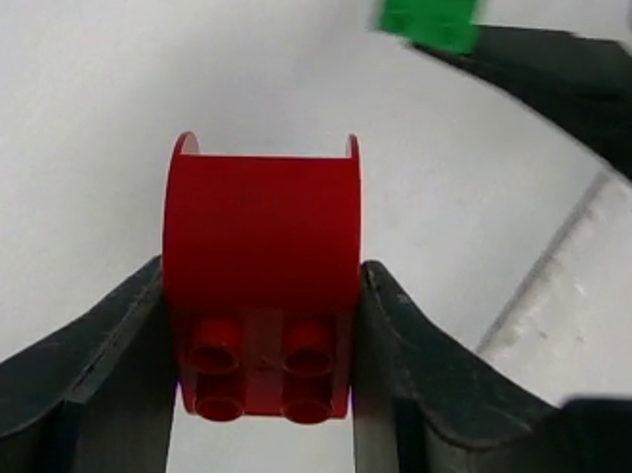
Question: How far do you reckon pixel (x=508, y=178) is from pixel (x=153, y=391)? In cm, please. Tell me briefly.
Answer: distance from pixel (x=508, y=178) to pixel (x=153, y=391) is roughly 36.8 cm

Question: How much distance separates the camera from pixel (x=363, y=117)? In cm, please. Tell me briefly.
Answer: The camera sees pixel (x=363, y=117) at a depth of 39.3 cm.

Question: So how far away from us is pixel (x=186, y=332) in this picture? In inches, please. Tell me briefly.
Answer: Pixel (x=186, y=332) lies at roughly 4.9 in from the camera.

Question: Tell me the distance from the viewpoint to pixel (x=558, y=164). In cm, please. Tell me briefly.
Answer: In this image, the depth of pixel (x=558, y=164) is roughly 47.5 cm.

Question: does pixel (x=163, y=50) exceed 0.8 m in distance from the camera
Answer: no

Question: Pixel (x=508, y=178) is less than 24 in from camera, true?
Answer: yes

